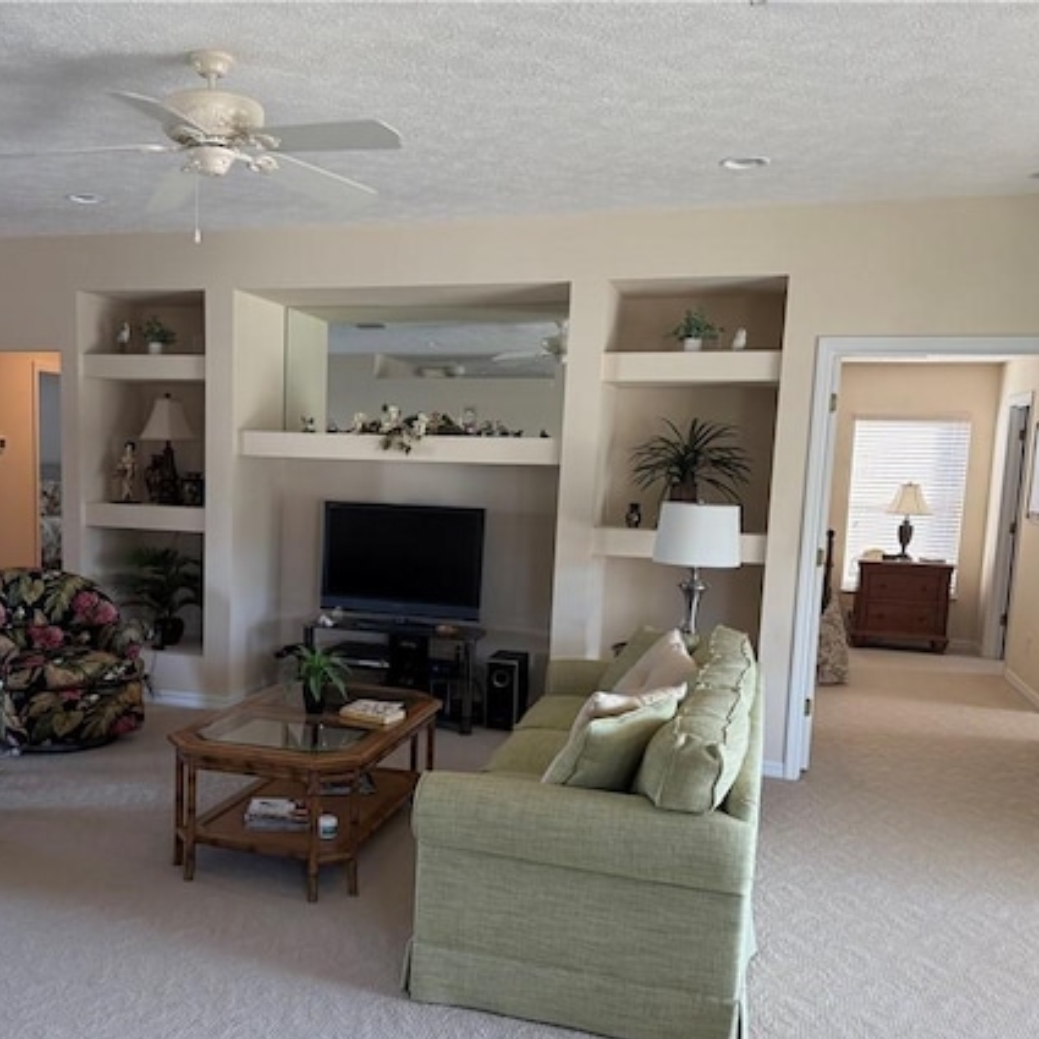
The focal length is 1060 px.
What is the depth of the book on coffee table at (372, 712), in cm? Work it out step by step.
Opposite edges: (340, 709), (405, 715)
Physical span ≈ 26.0 cm
Span in pixels = √((405 - 340)² + (715 - 709)²) = 65 px
Depth = focal length × physical span / span in pixels = 1060 × 26.0 / 65 = 424.0 cm
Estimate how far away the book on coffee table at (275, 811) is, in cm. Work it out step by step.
Opposite edges: (243, 813), (308, 814)
Physical span ≈ 23.3 cm
Span in pixels = √((308 - 243)² + (814 - 813)²) = 65 px
Depth = focal length × physical span / span in pixels = 1060 × 23.3 / 65 = 380.0 cm
